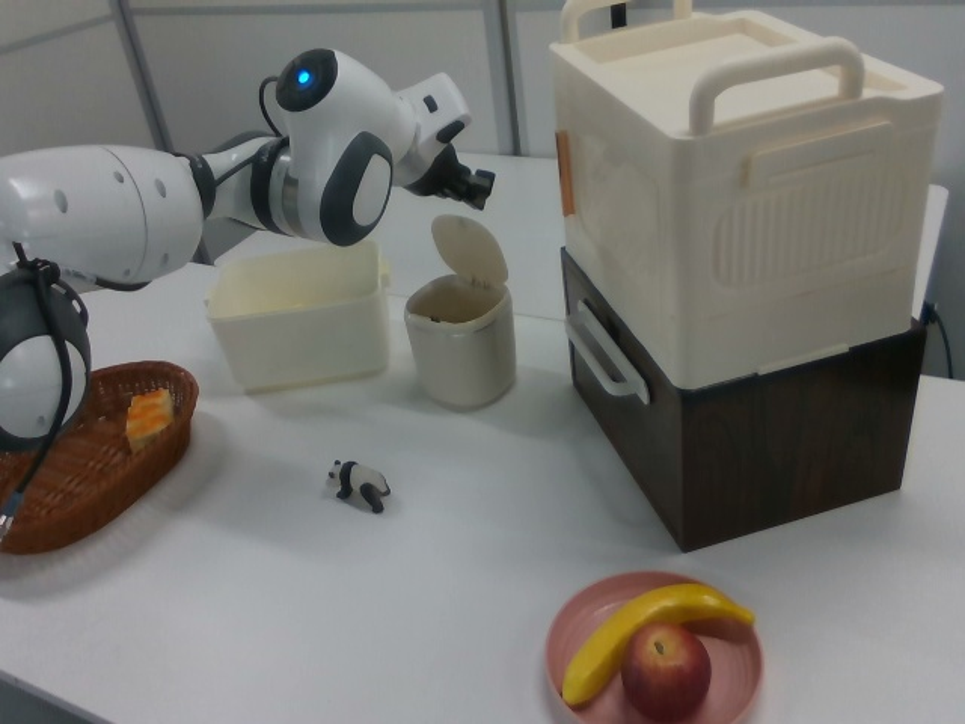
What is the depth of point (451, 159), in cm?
102.9
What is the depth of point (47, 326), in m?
0.582
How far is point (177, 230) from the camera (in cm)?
70.3
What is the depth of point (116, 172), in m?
0.671
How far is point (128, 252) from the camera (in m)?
0.677
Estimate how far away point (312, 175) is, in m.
0.866
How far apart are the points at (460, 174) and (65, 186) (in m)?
0.499
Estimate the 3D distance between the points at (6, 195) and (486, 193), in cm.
56.4
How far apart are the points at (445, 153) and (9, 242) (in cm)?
51.3
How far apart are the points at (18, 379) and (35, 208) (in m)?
0.128
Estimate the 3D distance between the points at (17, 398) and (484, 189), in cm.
61.7
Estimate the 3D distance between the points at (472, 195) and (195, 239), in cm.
46.0
